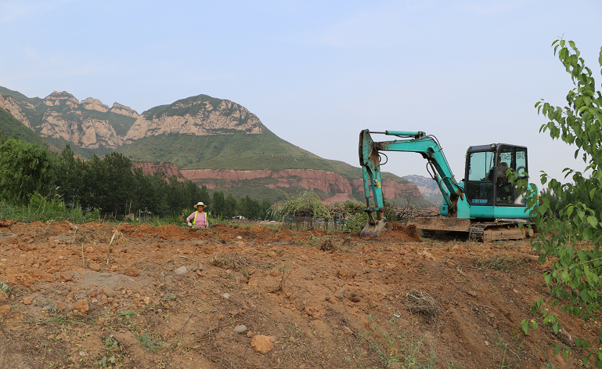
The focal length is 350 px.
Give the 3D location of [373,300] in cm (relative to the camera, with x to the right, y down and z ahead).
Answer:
(94, 150, 457)

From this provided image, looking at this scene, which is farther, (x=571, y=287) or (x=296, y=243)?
(x=296, y=243)

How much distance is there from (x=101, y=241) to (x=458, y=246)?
7.43 meters

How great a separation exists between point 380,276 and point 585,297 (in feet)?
10.3

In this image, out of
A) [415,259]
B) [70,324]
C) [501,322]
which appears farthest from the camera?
[415,259]

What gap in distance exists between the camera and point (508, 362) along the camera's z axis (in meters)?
4.16

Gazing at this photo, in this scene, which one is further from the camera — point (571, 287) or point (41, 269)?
point (41, 269)

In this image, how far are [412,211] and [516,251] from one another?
7.50 metres

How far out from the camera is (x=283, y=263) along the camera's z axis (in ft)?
17.3

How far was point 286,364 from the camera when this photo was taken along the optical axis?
329cm

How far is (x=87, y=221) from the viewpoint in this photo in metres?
11.2

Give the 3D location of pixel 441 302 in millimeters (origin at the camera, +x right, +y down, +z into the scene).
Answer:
(1893, 1588, 4750)

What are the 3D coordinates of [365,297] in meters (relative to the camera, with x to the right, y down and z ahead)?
(0.85, 1.47, 4.61)

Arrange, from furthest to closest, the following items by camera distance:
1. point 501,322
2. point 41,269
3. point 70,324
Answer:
1. point 501,322
2. point 41,269
3. point 70,324

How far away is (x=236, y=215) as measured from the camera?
172ft

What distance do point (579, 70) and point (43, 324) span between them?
4.54 meters

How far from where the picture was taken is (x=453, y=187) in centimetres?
1012

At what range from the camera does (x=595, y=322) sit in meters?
4.89

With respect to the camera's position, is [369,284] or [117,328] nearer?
[117,328]

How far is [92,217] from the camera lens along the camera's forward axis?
12.0 meters

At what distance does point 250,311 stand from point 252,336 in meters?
0.35

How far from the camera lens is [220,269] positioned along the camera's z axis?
4.62 meters

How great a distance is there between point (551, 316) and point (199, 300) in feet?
10.4
